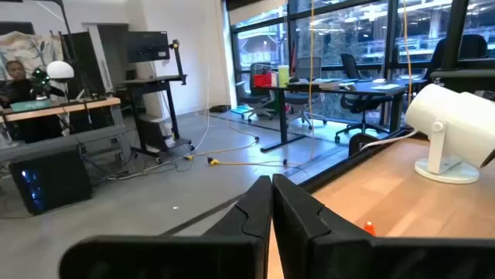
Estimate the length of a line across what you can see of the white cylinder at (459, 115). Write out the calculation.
True span: about 9.8 cm
Opposite edges: (445, 144), (471, 94)
Span in pixels = sqrt((471 - 445)^2 + (144 - 94)^2) = 56 px
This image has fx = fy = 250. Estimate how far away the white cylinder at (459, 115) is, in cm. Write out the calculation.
Distance from the camera = focal length * true span / span in pixels = 250 * 9.8 / 56 = 43.8 cm
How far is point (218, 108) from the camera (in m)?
5.288
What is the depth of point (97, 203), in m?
2.283
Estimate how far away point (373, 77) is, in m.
3.189
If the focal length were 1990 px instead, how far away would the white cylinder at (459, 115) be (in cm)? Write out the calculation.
Distance from the camera = focal length * true span / span in pixels = 1990 * 9.8 / 56 = 348.2 cm
